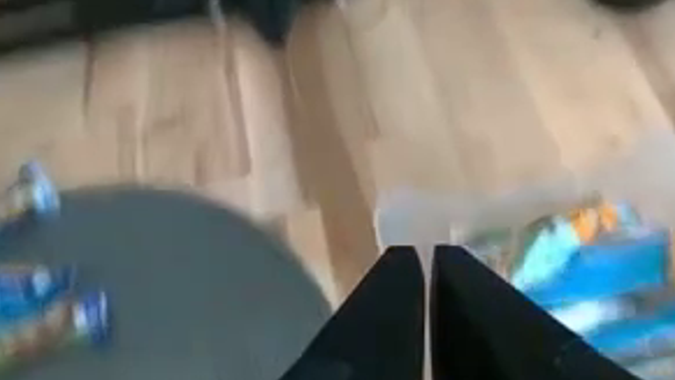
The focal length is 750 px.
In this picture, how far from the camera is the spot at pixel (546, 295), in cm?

44.8 cm

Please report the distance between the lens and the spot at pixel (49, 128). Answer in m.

0.629 m

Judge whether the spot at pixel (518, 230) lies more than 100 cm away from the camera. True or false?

False

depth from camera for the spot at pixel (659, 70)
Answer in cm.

57.4 cm

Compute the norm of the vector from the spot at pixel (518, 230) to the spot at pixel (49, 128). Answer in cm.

38.8 cm

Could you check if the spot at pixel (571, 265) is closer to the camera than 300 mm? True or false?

False

